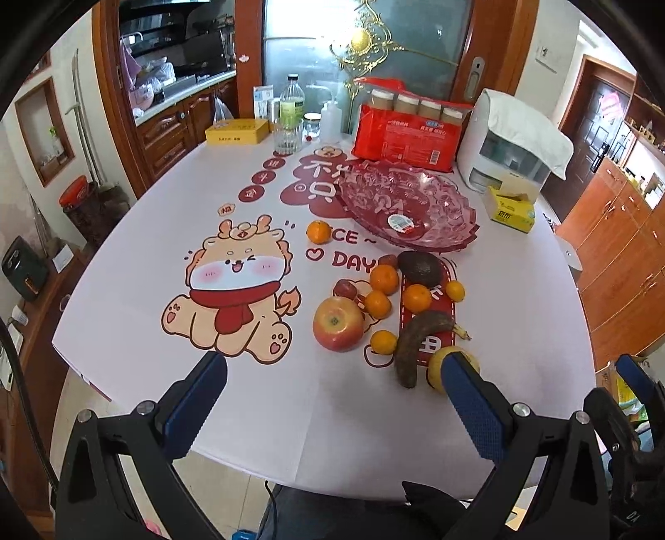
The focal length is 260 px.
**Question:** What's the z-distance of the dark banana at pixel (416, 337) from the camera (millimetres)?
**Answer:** 321 millimetres.

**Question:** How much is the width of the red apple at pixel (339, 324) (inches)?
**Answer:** 2.5 inches.

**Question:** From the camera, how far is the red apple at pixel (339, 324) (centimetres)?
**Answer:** 30.1 centimetres.

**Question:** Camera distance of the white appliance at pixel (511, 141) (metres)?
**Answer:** 0.428 metres.

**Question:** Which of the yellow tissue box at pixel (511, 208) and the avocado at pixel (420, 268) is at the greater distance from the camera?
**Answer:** The yellow tissue box.

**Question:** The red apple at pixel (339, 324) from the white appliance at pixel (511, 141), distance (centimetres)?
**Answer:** 58.7 centimetres.

